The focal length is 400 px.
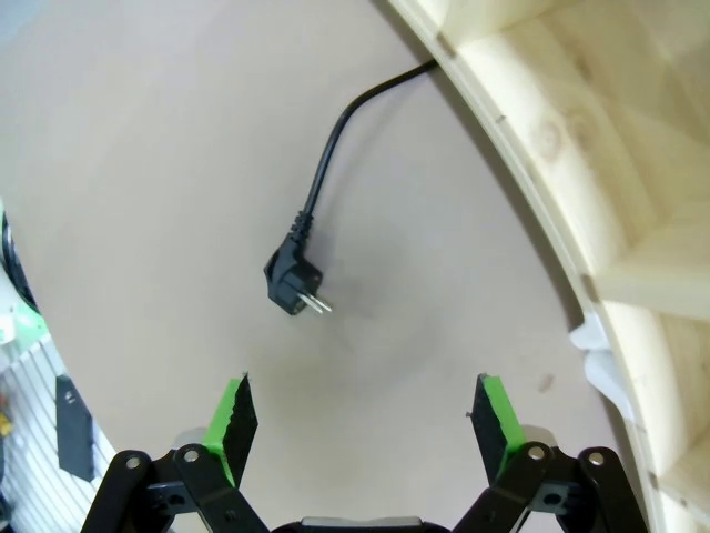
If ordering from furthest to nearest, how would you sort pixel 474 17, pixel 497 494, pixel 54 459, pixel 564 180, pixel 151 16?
pixel 54 459 > pixel 151 16 > pixel 564 180 > pixel 474 17 > pixel 497 494

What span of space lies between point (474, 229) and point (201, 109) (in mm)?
236

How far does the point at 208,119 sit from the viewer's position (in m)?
0.290

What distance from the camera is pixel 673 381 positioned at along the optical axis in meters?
0.227

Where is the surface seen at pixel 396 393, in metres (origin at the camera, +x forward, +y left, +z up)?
(0.296, -0.031, -0.089)

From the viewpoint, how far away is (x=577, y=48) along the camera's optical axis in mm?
222

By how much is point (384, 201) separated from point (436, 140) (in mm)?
64

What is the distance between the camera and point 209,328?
29.4 centimetres

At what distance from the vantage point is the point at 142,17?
286 mm

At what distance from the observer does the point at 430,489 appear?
299 millimetres

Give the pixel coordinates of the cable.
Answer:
[320,167]

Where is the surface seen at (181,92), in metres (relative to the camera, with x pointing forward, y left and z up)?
(0.289, 0.145, 0.153)

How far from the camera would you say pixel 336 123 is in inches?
11.33

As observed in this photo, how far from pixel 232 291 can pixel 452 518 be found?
266mm

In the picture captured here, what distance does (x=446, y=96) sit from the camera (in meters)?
0.291

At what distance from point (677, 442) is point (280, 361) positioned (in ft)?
1.089

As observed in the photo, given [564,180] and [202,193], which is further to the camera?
[202,193]

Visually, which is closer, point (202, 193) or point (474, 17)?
point (474, 17)
